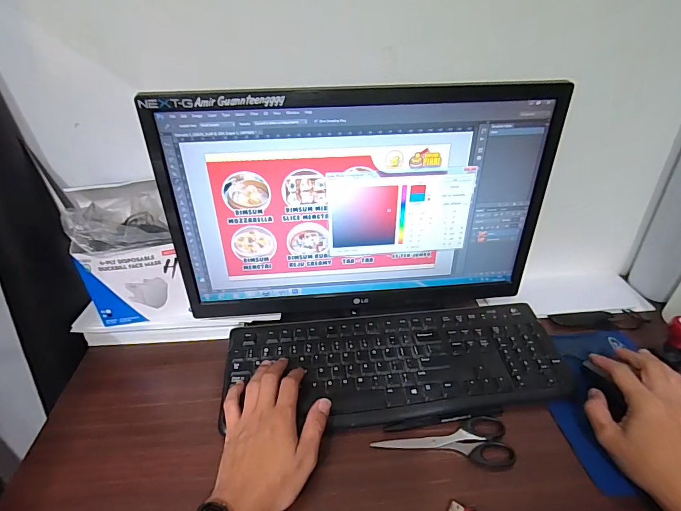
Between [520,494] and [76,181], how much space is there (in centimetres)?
64.9

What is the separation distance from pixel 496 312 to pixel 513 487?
0.772 ft

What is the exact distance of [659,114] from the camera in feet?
1.828

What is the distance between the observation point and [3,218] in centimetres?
46.9

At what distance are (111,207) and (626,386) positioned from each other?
26.12 inches

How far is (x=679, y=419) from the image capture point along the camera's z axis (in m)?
0.382

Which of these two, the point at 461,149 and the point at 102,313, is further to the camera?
the point at 102,313

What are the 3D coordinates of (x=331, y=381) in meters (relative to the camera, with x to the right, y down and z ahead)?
(-0.011, 0.157, 0.476)

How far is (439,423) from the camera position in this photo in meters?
0.448

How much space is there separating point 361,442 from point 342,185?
292 mm

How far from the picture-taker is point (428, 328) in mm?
540

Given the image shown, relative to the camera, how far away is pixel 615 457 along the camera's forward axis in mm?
399

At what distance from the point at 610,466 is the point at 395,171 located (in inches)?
15.35

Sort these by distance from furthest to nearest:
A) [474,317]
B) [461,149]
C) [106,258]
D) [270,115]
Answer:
1. [474,317]
2. [106,258]
3. [461,149]
4. [270,115]

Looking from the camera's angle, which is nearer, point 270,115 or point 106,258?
point 270,115

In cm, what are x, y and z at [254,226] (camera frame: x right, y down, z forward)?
(-9.9, -3.4, 44.0)

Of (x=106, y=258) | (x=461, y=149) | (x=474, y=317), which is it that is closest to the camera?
(x=461, y=149)

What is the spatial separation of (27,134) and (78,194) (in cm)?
9.4

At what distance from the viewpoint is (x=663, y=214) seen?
595 millimetres

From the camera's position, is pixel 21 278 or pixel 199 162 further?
pixel 21 278

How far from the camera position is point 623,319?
58.7cm

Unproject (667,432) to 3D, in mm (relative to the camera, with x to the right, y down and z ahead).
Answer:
(325, 176, 378)

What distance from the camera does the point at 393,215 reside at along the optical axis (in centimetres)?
45.1
